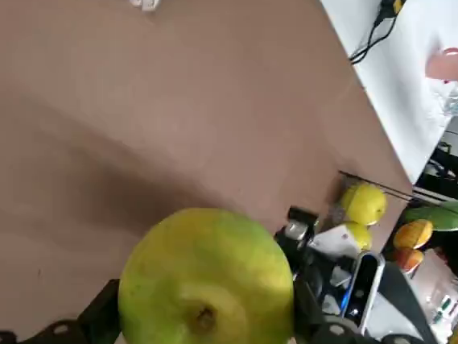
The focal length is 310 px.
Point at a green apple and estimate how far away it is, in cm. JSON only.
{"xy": [206, 291], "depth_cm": 11.7}
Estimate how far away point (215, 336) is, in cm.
11.7
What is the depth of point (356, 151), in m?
0.853
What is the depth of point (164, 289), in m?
0.117
